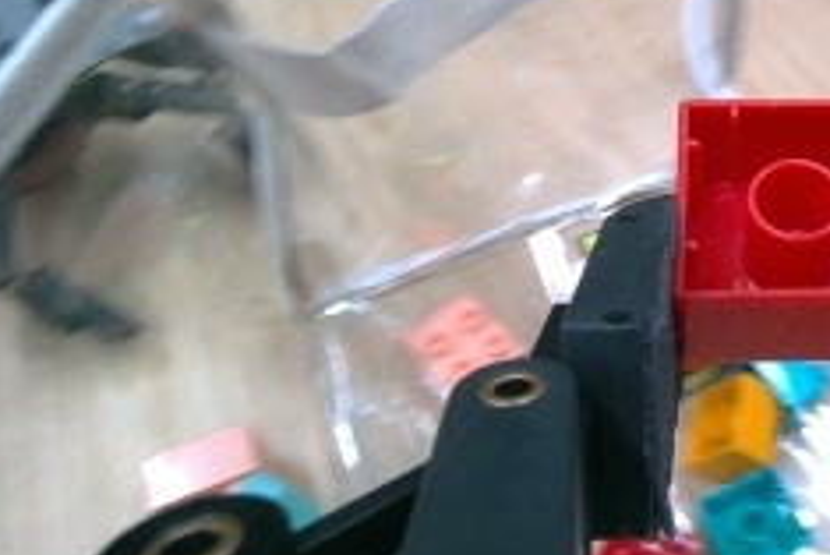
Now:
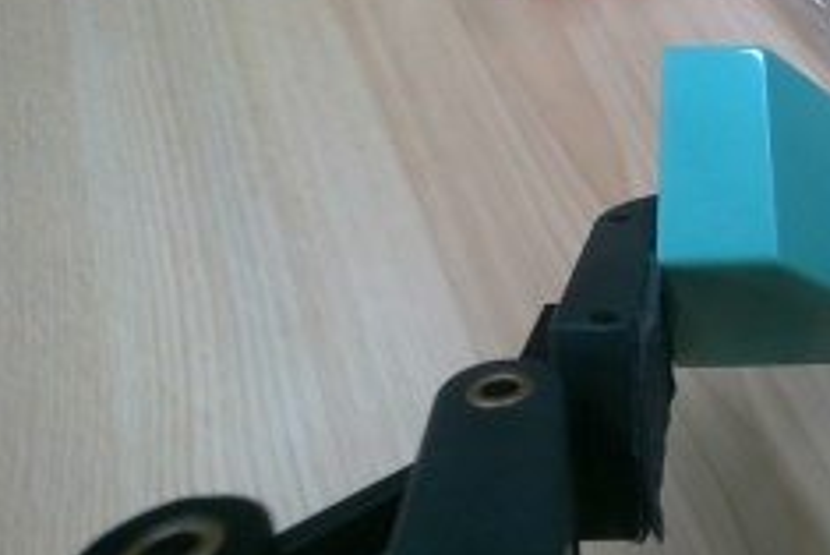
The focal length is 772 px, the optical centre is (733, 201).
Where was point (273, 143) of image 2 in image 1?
out of view
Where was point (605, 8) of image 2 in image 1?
hidden
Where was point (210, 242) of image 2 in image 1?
out of view
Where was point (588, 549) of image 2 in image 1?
out of view
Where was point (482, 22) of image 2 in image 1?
out of view
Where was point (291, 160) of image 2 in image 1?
out of view
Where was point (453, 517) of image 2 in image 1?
on the gripper
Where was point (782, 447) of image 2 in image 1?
out of view
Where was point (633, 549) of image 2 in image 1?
out of view
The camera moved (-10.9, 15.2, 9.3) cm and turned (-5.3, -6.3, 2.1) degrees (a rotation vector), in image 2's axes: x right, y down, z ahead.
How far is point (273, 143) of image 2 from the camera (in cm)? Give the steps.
Match in image 1: out of view, so can't triangulate
Depth ≈ 17.4 cm
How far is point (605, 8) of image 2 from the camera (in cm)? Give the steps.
Match in image 1: hidden, so can't triangulate
Depth ≈ 20.1 cm
